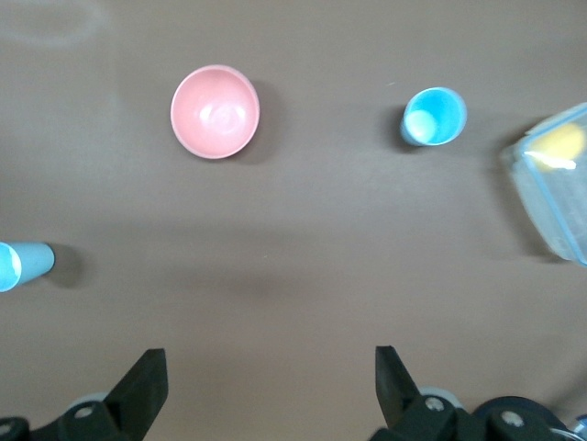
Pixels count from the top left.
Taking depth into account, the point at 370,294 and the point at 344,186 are 179 mm apart.
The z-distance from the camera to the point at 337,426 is 602 mm.
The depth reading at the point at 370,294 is 577 mm.
